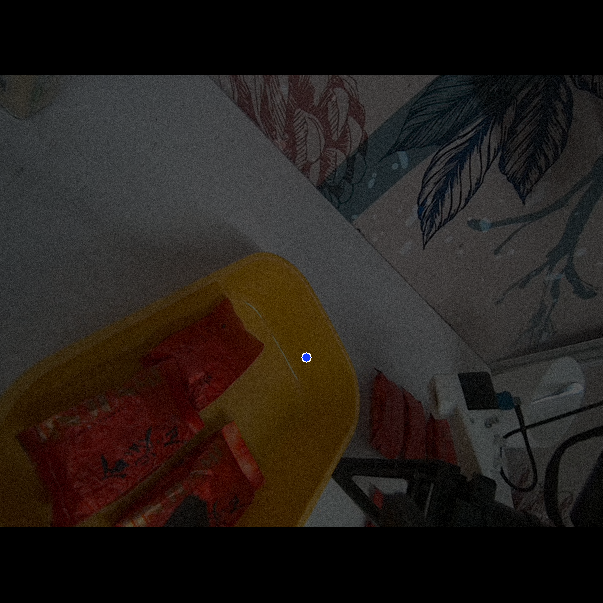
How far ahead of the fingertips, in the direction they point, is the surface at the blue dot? ~21.5 cm
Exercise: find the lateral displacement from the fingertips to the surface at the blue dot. Right 0.9 cm
